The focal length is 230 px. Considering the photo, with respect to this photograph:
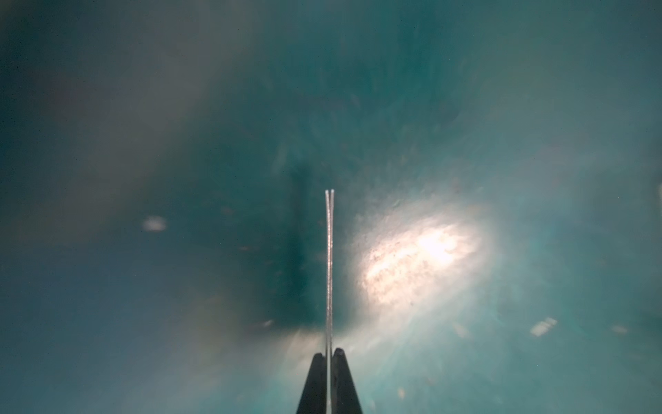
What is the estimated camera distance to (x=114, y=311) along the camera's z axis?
0.107m

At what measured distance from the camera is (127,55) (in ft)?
0.284

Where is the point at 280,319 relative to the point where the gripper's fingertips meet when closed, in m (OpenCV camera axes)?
(-0.021, -0.010, 0.018)

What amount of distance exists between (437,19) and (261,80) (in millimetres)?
71

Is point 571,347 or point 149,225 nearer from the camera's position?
point 149,225

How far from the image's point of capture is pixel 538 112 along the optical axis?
98 millimetres

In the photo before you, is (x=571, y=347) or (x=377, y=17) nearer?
(x=377, y=17)

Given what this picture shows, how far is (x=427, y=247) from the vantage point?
108mm

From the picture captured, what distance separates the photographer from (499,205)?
10.6cm

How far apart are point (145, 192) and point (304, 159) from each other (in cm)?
6.7

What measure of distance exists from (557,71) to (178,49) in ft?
0.494

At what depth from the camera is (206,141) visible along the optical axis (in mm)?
94

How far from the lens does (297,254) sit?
10.6cm

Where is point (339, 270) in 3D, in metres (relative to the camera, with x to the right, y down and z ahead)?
(0.006, 0.018, 0.108)

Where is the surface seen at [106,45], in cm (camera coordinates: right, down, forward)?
(-8.1, -6.4, 8.6)

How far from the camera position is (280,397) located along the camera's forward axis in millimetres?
121

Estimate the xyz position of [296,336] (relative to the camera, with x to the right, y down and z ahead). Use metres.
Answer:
(-0.015, 0.049, 0.114)

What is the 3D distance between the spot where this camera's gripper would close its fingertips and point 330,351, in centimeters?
2.0

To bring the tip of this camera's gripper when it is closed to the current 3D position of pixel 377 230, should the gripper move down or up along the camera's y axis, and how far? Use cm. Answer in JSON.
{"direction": "up", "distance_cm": 5.0}

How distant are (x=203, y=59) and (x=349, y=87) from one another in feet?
0.186

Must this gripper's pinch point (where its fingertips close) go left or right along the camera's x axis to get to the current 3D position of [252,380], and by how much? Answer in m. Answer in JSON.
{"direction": "left", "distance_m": 0.037}

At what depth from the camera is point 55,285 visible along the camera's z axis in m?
0.103

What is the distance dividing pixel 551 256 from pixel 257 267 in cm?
14.1

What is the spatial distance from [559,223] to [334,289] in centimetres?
11.0
